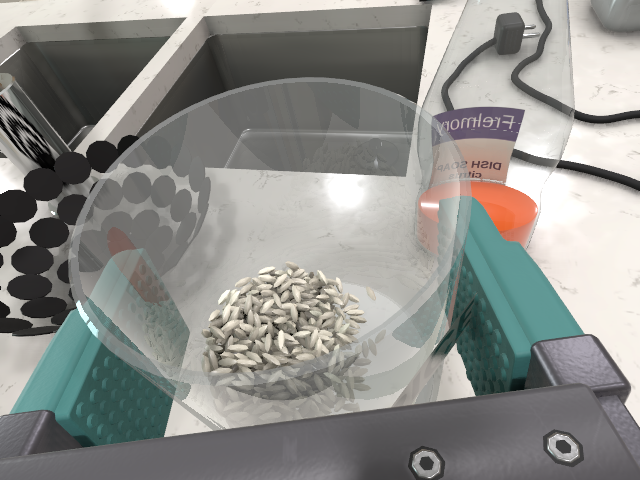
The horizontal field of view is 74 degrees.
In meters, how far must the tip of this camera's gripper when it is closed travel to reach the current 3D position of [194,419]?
0.20

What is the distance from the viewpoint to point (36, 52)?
826mm

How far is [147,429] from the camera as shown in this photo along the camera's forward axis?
0.11 m

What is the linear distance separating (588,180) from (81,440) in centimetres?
40.0

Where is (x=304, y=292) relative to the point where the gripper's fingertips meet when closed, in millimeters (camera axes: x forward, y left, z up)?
(41, 0, -11)

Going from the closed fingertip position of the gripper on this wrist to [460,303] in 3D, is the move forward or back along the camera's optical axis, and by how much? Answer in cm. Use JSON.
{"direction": "back", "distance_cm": 2.2}

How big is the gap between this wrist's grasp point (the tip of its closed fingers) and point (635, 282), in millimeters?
283

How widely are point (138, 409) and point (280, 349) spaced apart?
0.185 ft

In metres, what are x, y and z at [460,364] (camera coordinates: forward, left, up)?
(0.282, -0.093, -0.082)

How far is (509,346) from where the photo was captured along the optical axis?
78 millimetres

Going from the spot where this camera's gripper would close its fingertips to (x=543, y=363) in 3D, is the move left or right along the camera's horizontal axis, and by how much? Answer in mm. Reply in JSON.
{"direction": "right", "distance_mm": 43}

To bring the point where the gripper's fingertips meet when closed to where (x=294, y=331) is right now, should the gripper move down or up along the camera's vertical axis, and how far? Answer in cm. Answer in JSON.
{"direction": "down", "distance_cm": 2.5}

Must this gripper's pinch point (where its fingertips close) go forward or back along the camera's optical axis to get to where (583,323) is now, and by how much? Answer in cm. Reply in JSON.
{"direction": "forward", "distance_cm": 15.5}

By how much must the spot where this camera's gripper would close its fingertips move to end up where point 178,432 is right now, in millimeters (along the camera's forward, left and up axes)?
(151, 88, -117)

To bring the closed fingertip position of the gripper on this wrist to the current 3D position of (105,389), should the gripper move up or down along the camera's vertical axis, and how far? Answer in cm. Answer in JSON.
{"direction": "down", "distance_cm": 2.3}

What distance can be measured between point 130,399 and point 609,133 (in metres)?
0.45

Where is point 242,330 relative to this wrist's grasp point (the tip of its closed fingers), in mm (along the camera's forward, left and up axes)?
(22, 22, -22)

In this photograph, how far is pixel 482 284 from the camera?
0.09 m

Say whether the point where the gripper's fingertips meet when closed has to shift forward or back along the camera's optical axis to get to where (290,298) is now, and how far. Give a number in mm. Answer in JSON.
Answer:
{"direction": "forward", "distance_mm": 40}

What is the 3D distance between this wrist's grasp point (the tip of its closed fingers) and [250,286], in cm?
4.2
